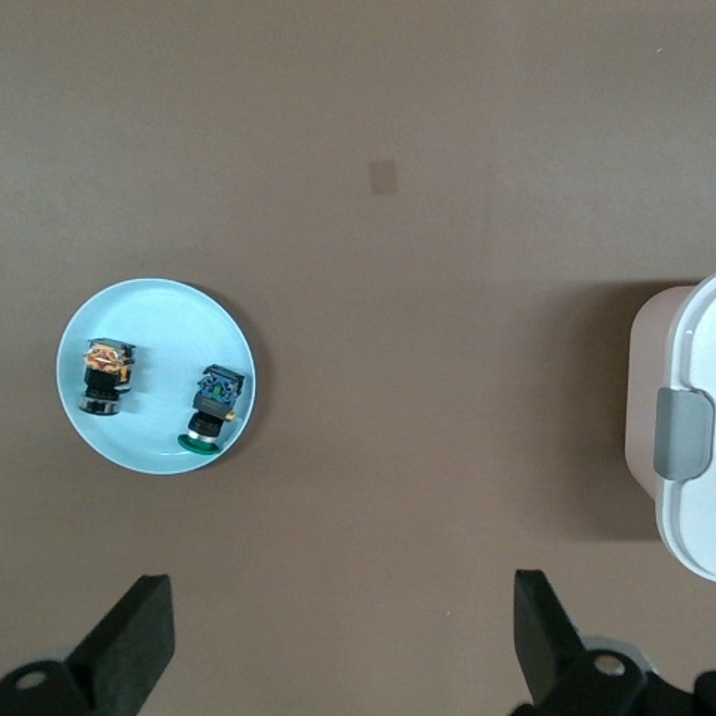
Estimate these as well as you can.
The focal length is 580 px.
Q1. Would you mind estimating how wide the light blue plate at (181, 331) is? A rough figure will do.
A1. 18 centimeters.

